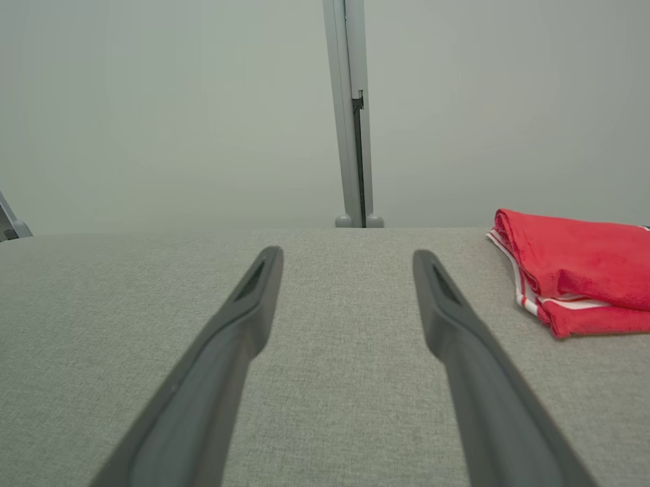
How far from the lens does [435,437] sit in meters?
0.191

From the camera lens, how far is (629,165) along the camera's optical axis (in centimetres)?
54.5

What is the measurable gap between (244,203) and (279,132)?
0.635 feet

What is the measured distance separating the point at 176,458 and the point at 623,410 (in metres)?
0.260

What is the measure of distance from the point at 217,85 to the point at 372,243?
483 millimetres

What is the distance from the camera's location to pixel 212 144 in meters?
0.723

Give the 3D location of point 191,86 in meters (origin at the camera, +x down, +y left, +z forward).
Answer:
(-0.315, 0.266, 0.667)

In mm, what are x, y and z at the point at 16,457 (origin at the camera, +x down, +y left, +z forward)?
(142, 203, 220)

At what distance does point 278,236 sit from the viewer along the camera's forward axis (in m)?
0.449

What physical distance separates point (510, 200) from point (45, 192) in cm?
115.3

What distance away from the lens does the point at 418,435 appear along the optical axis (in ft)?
0.637

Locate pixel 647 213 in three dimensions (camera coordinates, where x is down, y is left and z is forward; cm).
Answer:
(-5.9, -63.0, 57.7)

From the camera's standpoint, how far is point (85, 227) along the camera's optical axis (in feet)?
3.088

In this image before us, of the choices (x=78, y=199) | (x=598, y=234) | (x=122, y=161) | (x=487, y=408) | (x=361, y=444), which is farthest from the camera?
(x=78, y=199)

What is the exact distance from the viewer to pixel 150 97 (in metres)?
0.699

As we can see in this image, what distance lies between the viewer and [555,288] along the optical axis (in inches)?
9.89

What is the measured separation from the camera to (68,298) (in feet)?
1.209

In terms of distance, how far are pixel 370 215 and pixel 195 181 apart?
41.3 centimetres

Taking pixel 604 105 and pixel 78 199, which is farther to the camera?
pixel 78 199

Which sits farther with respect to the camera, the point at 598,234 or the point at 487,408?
the point at 598,234

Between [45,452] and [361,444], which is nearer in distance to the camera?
[361,444]

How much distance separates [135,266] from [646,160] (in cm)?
83.9

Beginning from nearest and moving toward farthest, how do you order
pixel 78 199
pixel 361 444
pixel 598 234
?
1. pixel 361 444
2. pixel 598 234
3. pixel 78 199
